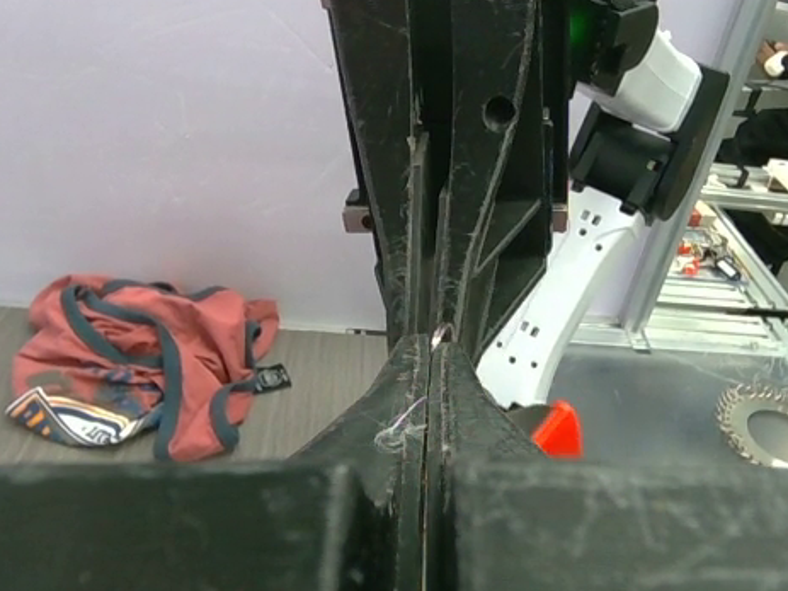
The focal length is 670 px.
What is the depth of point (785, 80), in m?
0.894
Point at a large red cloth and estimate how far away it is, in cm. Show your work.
Pixel: (125, 358)
Endpoints: (24, 346), (254, 383)
Apparent size = √((254 − 24)² + (383 − 346)²) = 233 px
Real size ≈ 23.4 cm
Depth = focal length × real size ÷ apparent size = 670 × 23.4 ÷ 233 = 67.3 cm
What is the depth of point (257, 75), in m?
0.703
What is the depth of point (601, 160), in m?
0.534
